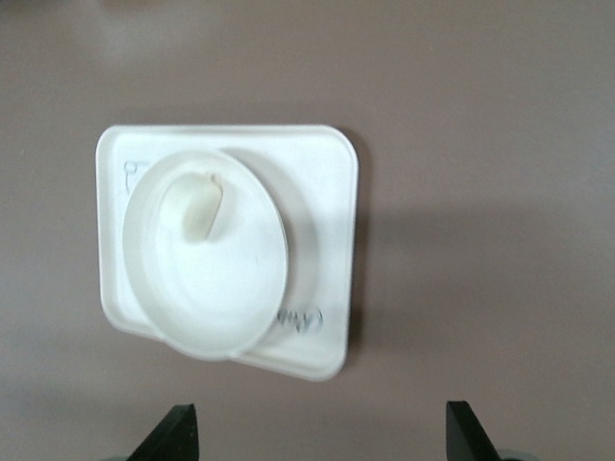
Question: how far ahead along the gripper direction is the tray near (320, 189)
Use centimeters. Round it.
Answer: 21

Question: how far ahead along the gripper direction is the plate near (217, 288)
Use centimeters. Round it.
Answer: 25

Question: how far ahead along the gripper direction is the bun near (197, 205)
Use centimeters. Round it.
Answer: 22

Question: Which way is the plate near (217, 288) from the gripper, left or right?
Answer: left

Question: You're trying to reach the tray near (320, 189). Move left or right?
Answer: left

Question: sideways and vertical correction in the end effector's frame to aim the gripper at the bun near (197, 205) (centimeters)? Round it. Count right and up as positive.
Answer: (-12, 8)

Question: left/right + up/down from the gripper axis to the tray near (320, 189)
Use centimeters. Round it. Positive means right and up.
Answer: (-1, 9)

